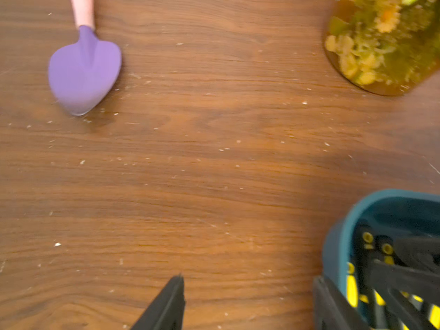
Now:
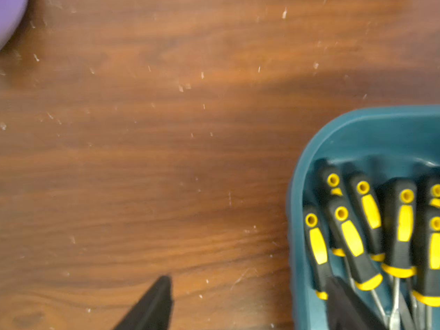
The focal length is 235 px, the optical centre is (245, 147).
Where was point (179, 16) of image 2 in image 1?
[225, 94]
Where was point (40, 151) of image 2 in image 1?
[107, 185]
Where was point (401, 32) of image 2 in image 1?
[394, 126]
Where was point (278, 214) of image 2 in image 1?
[289, 263]
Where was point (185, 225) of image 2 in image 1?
[212, 262]
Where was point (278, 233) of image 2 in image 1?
[288, 280]
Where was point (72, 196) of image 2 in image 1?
[126, 224]
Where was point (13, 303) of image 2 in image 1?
[63, 311]
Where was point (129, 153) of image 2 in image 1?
[175, 195]
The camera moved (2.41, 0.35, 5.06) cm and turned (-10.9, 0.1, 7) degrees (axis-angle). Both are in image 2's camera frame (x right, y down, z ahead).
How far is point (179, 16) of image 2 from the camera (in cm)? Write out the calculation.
In image 1: (225, 94)
Lens distortion: small, but non-square pixels can throw off triangulation
Estimated depth ≈ 20.6 cm
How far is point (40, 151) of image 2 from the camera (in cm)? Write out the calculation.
In image 1: (107, 185)
Lens distortion: small
Without the rotation = (107, 185) rotated by (10.9, -0.1, -7) degrees = (112, 156)
Disparity in x = 112 - 40 = 72 px
Pixels from centre = 112 - 245 = -133 px
Depth = (focal length * move right - pixels from centre * move ahead) / disparity = (235 * 2.41 - (-133) * 5.06) / 72 = (566.35 - (-672.98)) / 72 = 1239.33 / 72 = 17.2 cm
